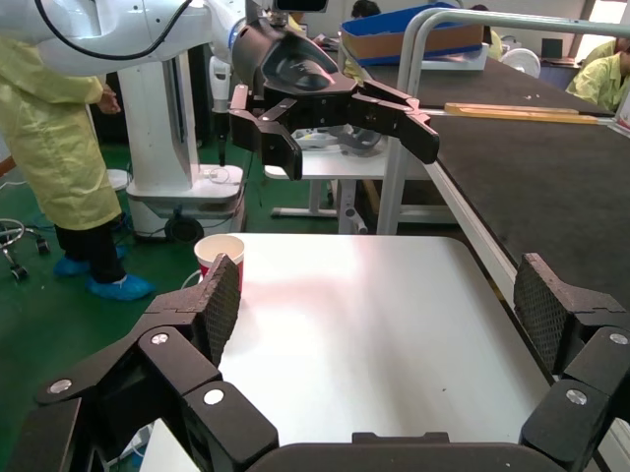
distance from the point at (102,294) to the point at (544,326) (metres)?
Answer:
1.99 metres
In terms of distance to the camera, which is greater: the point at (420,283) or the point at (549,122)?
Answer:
the point at (549,122)
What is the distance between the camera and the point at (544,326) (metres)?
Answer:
0.12 metres
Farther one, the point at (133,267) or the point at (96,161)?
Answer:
the point at (133,267)
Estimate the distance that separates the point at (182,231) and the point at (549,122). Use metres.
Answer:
1.72 metres
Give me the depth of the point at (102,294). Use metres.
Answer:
1.85 metres
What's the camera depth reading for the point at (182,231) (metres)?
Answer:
2.17 metres
